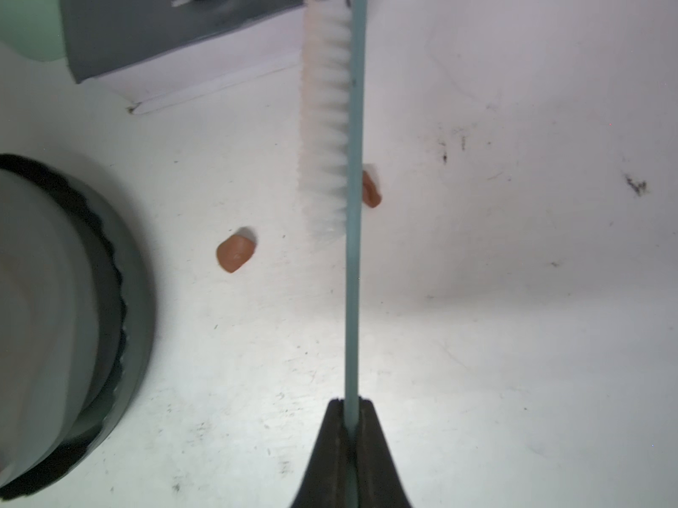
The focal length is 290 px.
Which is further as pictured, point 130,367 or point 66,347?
point 130,367

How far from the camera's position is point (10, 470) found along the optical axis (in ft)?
0.484

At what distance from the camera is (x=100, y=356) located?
175 mm

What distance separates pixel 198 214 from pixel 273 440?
0.150m

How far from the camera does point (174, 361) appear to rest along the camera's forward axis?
0.655 feet

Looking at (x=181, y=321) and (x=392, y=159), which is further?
(x=181, y=321)

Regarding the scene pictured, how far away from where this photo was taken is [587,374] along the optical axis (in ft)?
0.525

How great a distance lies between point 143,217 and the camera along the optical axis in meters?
0.204

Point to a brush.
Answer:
(328,132)

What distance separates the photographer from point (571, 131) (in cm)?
16.2

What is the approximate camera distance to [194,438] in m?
0.197

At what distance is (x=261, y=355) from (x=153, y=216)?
120 millimetres

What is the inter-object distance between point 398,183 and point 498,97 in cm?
7.4

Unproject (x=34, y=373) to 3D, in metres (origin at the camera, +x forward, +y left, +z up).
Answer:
(0.149, 0.157, -0.058)

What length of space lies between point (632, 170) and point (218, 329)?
26.6 centimetres

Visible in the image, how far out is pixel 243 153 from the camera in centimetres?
19.3

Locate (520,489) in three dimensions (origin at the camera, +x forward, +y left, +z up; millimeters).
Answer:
(165, -106, -128)

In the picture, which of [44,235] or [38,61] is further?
[38,61]
